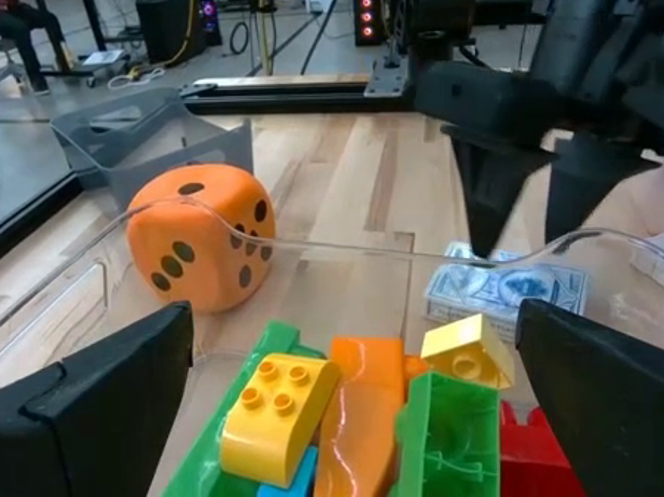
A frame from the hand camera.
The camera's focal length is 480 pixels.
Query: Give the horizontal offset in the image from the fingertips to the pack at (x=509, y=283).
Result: Right: 11.7 centimeters.
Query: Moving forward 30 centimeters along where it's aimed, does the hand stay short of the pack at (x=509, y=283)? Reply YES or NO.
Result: NO.
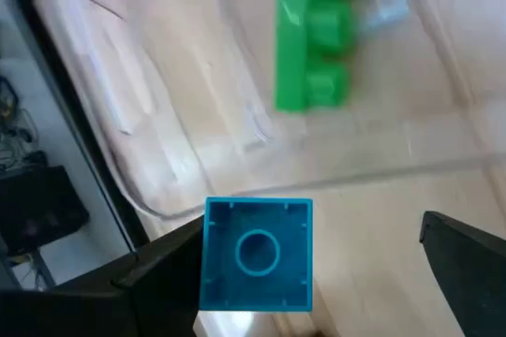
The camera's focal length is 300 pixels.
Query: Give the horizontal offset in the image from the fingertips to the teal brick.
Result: Left: 2.0 centimeters.
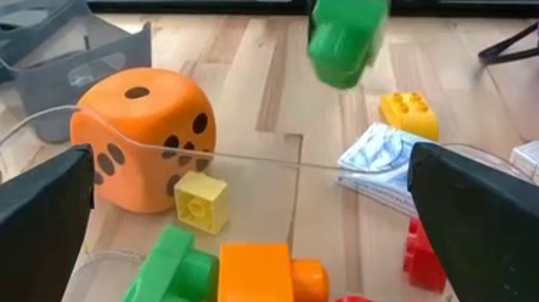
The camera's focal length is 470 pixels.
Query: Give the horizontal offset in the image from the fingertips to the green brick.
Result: Right: 5.5 centimeters.
